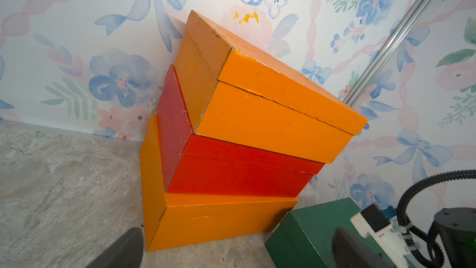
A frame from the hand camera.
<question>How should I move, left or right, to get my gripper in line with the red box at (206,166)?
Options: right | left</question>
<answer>left</answer>
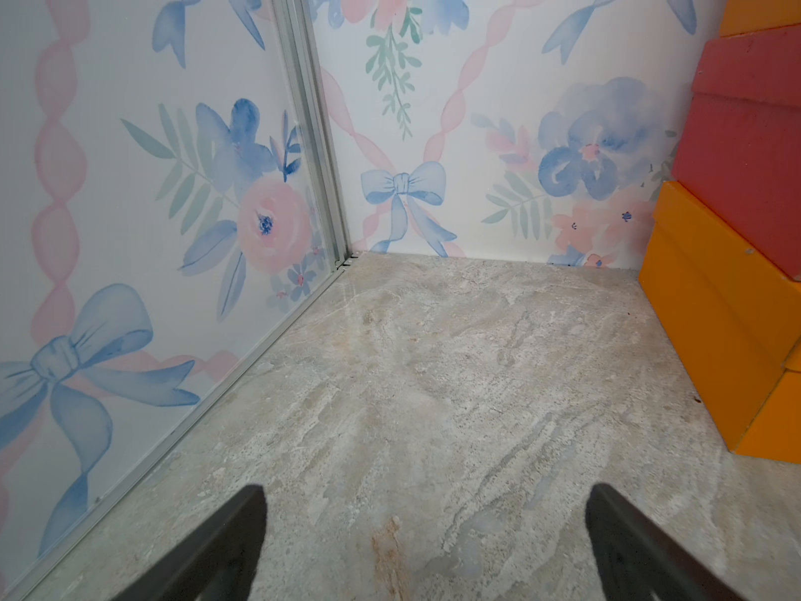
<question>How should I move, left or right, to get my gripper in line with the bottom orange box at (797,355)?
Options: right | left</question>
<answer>right</answer>
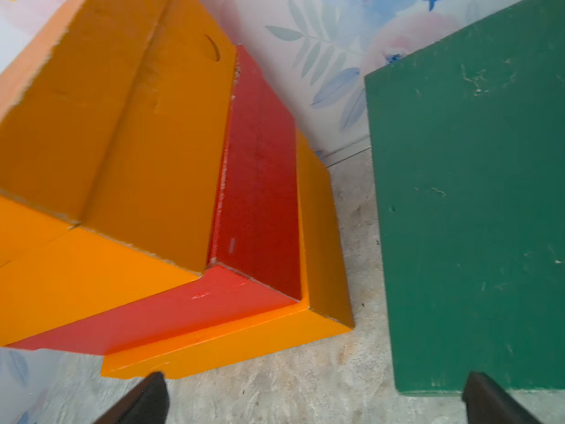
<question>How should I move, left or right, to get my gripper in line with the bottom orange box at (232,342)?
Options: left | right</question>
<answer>left</answer>
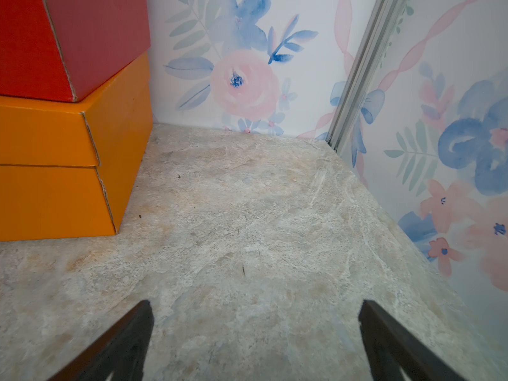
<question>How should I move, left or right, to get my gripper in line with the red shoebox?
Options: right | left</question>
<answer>left</answer>
